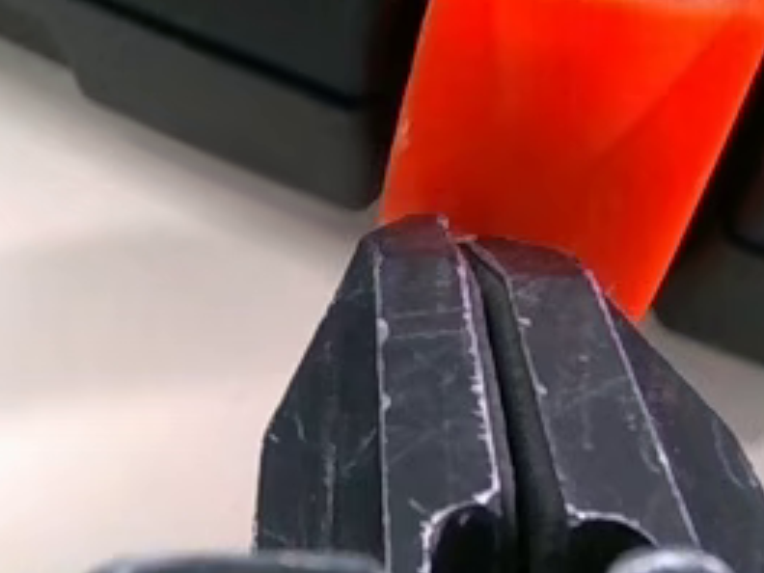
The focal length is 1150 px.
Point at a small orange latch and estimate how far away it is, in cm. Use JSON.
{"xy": [574, 96], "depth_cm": 9.6}
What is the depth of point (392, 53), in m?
0.110
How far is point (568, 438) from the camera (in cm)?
6.6
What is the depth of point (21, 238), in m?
0.135
